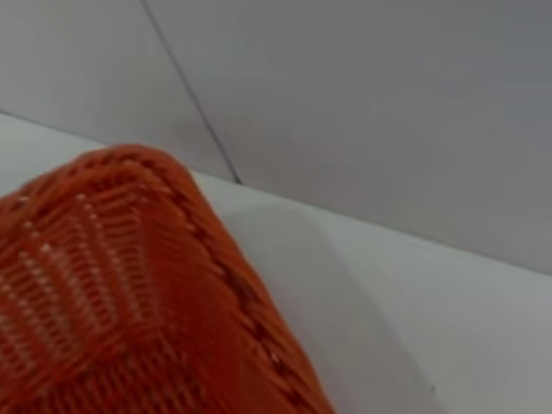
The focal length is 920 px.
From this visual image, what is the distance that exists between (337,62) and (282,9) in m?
0.03

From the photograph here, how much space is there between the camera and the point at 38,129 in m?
0.54

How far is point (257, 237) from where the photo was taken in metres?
0.46

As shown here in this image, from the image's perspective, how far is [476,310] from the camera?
404mm

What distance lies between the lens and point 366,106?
34.6cm

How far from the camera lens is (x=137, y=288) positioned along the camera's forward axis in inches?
17.04

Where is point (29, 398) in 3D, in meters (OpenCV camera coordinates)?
(-0.121, 0.094, 0.444)

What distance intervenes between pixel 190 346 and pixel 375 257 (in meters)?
0.10

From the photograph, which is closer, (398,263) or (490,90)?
(490,90)

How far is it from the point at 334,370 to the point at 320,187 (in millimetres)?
85

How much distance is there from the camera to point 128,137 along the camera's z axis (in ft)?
1.63

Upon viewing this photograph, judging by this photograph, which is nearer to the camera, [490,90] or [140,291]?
[490,90]

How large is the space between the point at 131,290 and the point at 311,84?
0.14 meters

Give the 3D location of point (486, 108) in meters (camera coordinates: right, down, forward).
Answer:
(0.069, -0.033, 0.311)

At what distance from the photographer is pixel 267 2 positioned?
319 mm

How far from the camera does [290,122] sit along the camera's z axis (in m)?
0.39

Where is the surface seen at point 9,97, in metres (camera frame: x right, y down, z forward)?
(-0.156, -0.064, 0.534)

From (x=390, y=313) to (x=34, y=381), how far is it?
0.579 ft

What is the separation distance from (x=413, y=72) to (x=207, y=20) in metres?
0.09

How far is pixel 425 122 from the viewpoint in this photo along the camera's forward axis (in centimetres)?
33.6

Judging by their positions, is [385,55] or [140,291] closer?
[385,55]
